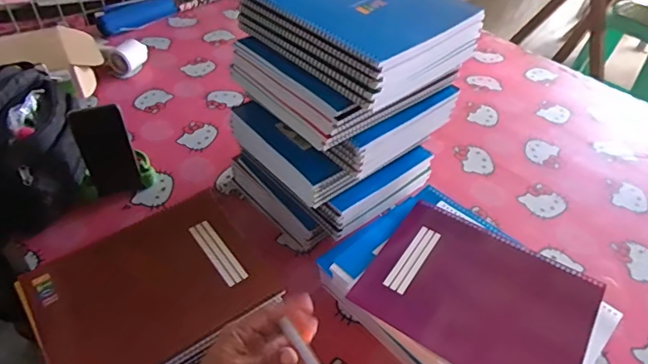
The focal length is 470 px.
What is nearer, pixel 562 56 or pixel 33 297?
pixel 33 297

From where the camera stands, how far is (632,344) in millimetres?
645

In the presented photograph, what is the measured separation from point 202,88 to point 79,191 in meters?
0.410

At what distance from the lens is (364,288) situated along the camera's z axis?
21.92 inches

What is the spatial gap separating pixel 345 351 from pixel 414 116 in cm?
33.0

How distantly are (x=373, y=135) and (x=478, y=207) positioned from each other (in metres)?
0.326

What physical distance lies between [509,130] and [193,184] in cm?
65.7

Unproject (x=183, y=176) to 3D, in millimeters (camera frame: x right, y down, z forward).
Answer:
(-259, -10, 856)

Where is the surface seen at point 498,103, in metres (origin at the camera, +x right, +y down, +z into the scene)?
(0.395, -0.177, 1.052)

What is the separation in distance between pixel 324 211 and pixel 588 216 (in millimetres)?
489

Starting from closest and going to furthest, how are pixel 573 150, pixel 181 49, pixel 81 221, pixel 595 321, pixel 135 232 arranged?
pixel 595 321, pixel 135 232, pixel 81 221, pixel 573 150, pixel 181 49

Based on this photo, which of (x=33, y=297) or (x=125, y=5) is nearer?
(x=33, y=297)

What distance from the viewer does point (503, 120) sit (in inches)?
39.78

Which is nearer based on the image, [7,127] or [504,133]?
[7,127]

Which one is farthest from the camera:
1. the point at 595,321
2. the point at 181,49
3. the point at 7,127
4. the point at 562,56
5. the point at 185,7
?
the point at 562,56

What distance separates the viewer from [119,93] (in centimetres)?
102.0

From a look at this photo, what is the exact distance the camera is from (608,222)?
0.809 m

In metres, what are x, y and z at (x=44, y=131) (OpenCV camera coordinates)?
(-0.426, -0.077, 0.711)

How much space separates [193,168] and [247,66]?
29.6 cm

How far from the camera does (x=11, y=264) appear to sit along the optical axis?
76.3 centimetres

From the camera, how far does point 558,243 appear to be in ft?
2.538

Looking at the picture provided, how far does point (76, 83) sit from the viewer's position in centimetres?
95.4

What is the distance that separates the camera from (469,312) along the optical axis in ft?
1.796
